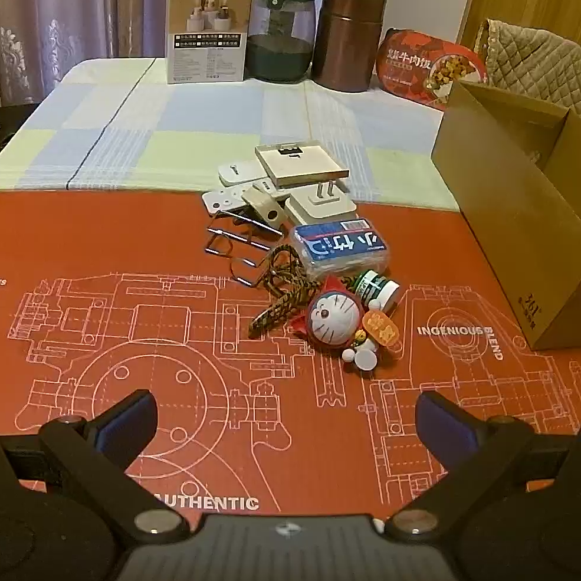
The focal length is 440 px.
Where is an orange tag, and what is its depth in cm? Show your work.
Pixel: (385, 332)
Endpoints: (366, 313), (396, 343)
Size in pixels = √((396 - 366)² + (343 - 313)²) = 42 px
Actual size ≈ 3.3 cm
Depth = focal length × actual size / size in pixels = 440 × 3.3 / 42 = 34.6 cm
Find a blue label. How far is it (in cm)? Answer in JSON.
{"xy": [326, 242], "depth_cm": 39.3}
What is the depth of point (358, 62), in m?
0.688
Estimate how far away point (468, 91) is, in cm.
50.7
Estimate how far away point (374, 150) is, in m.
0.583
